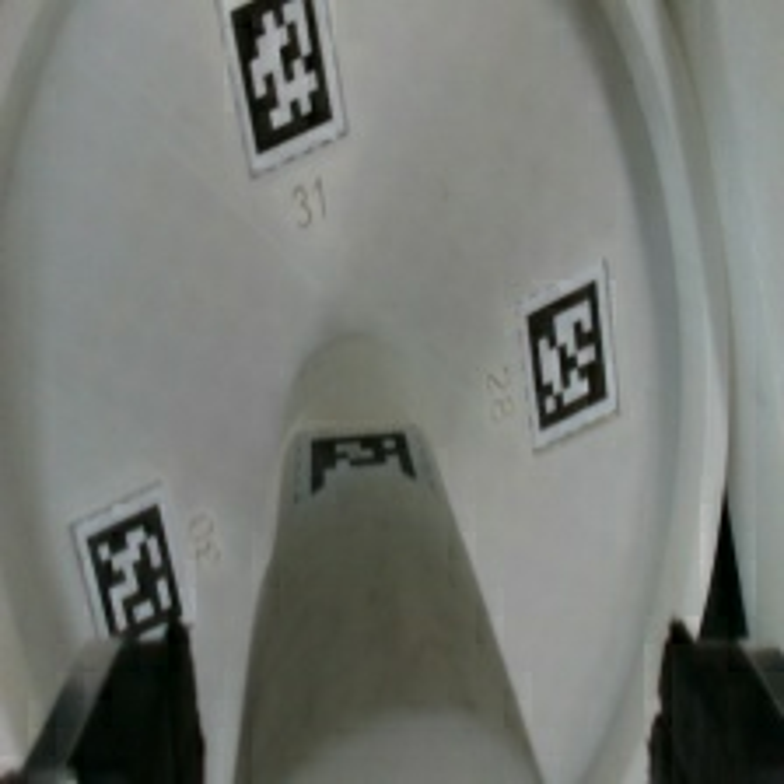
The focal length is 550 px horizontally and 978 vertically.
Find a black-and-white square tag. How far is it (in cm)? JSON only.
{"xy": [281, 54], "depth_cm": 13.7}
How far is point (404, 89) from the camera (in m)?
0.141
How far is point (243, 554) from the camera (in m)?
0.155
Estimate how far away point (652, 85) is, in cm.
14.0
